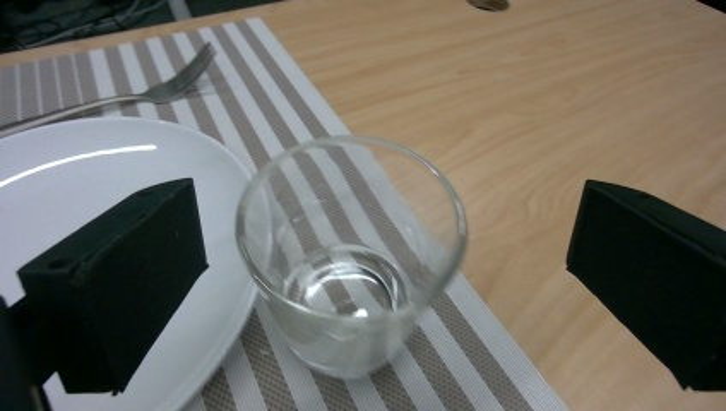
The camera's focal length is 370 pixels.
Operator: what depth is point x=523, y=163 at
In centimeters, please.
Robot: Roughly 26.2 cm.
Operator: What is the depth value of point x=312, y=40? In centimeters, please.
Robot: Roughly 34.6 cm.
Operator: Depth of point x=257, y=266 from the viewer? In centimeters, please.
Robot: Roughly 11.4 cm.
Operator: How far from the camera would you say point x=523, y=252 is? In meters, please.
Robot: Roughly 0.217 m.
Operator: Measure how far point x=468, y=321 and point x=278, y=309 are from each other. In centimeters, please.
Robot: Roughly 11.2 cm.
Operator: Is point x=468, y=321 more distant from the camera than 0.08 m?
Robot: Yes.
